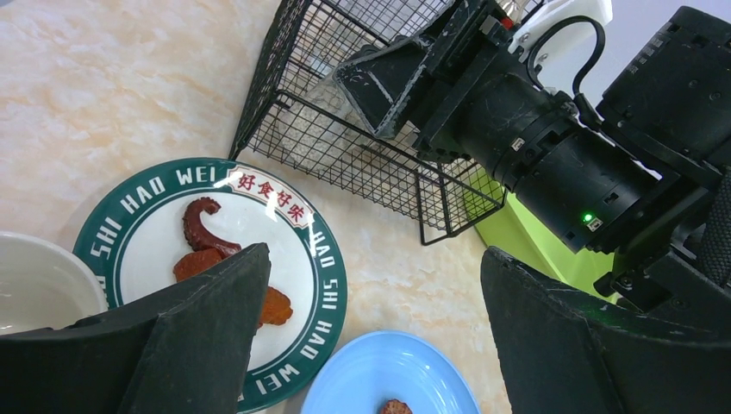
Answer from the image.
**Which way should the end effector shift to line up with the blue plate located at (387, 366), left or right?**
right

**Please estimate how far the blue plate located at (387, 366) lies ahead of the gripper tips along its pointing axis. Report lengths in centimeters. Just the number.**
2.5

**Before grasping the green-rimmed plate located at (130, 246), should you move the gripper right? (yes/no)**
no

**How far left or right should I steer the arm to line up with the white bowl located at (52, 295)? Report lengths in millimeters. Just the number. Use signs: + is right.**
-167

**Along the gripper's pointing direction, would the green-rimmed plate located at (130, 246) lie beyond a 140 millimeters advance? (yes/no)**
no

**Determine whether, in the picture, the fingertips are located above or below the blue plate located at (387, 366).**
above

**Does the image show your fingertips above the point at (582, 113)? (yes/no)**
no

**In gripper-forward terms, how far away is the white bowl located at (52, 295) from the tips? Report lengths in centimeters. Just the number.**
0.7

